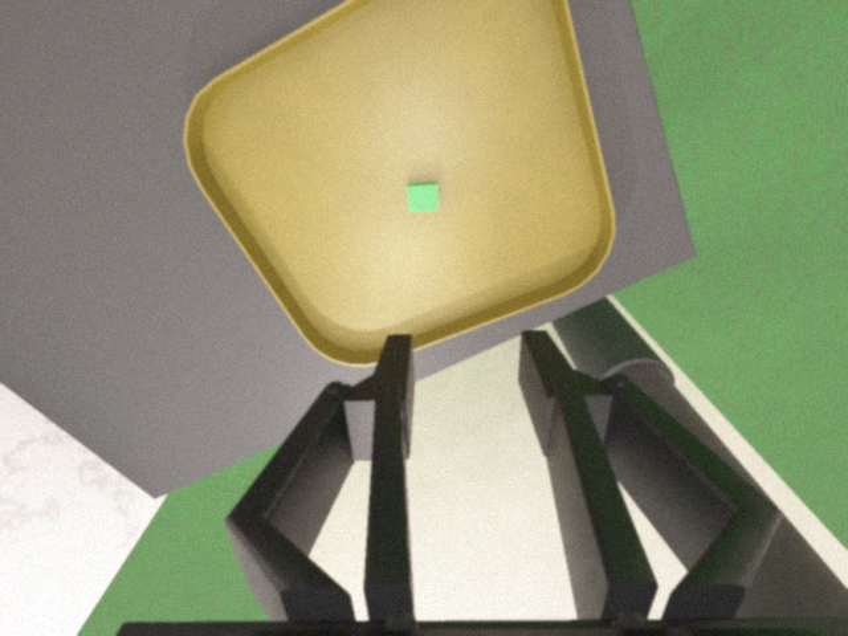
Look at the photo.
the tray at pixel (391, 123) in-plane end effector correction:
Left: 4.8 cm, up: 7.7 cm.
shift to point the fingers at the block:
Left: 2.1 cm, up: 1.8 cm.
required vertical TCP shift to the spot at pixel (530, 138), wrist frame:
Up: 6.5 cm.
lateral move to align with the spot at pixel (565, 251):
Right: 11.8 cm.
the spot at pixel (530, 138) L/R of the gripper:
Right.
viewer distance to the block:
36.4 cm.
